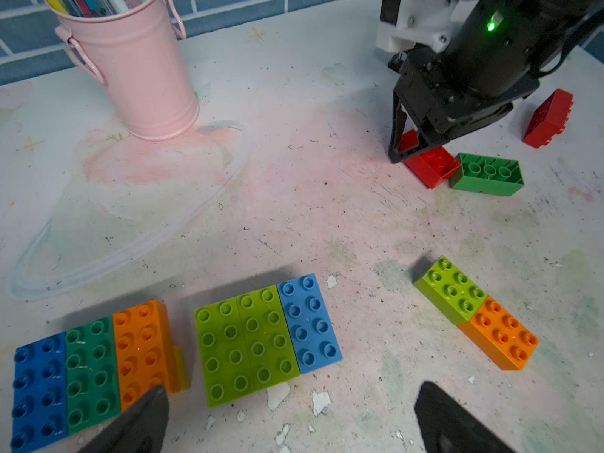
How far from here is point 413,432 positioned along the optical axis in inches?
7.51

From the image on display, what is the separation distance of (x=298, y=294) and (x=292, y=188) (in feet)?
0.409

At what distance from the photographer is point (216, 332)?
17.7cm

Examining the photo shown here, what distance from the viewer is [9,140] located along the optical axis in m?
0.290

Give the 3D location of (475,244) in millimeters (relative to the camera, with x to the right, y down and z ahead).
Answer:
(177, 18, 267)

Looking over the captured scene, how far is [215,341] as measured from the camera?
173 millimetres

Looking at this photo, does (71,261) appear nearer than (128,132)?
Yes

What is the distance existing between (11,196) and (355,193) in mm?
365

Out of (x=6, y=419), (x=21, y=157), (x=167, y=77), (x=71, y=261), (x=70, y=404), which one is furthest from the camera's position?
(x=21, y=157)

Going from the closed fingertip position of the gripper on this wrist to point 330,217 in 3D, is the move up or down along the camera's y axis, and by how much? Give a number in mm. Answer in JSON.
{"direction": "up", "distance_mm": 64}

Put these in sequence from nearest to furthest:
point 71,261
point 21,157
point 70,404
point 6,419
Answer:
point 70,404, point 6,419, point 71,261, point 21,157

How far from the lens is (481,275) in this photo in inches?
9.94

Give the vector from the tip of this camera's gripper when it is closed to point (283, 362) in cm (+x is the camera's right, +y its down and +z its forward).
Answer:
(-1.0, 3.1, 7.6)

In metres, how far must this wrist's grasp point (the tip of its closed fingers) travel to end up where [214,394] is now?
0.099

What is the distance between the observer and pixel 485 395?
8.12 inches

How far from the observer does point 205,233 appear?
0.826 ft

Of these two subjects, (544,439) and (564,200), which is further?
(564,200)

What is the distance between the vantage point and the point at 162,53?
0.244m

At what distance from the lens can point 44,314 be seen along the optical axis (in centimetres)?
21.0

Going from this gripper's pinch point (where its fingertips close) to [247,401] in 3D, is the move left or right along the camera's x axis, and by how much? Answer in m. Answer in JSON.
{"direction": "left", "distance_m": 0.040}

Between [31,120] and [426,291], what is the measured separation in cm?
48.1

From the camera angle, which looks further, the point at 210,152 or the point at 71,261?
the point at 210,152

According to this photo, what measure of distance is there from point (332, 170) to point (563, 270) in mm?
250

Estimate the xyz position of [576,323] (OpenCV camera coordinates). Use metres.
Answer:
(0.253, 0.084, 0.239)

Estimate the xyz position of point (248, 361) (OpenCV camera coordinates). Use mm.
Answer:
(-38, 88, 171)

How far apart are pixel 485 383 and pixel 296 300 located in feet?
0.568

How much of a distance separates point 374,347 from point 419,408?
13.5 centimetres
